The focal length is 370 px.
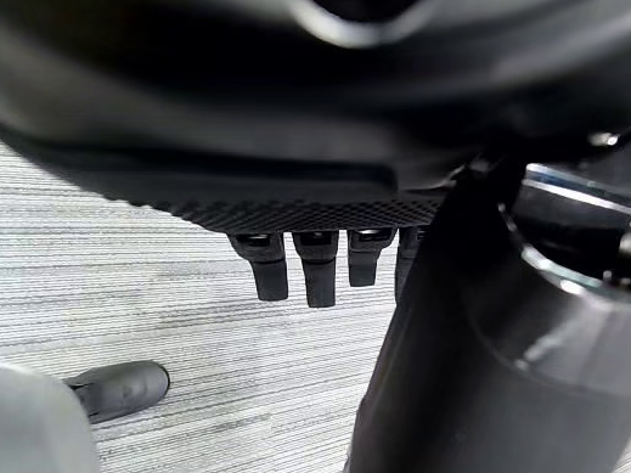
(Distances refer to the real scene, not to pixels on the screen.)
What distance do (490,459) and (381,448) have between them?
0.073 feet

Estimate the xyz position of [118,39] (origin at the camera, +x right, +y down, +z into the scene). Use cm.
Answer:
(-2.6, -2.6, 5.3)

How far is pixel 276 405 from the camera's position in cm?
58.0

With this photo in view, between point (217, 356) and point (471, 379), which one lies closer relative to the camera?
point (471, 379)

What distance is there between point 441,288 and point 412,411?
0.082 ft

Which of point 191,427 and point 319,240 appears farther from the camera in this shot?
point 191,427

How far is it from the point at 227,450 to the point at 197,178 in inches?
23.16

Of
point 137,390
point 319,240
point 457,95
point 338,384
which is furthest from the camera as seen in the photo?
point 338,384

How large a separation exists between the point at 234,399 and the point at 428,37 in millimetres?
596

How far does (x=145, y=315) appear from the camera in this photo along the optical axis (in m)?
0.544

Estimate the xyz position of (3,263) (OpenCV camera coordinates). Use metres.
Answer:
(-0.399, 0.036, 0.513)

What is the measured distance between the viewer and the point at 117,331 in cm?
53.1

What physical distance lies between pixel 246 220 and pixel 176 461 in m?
0.566

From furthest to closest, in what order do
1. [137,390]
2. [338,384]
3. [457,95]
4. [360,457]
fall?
[338,384], [137,390], [360,457], [457,95]

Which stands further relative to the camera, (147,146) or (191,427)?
(191,427)

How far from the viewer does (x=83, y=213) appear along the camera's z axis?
1.811 ft

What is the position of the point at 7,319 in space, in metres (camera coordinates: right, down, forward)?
(-0.388, 0.107, 0.501)

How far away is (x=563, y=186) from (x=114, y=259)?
0.590 meters

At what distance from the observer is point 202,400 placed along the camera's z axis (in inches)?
21.48

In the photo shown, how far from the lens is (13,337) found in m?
0.499

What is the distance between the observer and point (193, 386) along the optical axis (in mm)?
545

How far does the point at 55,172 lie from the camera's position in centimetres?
7.3

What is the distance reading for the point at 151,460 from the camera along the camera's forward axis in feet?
1.681
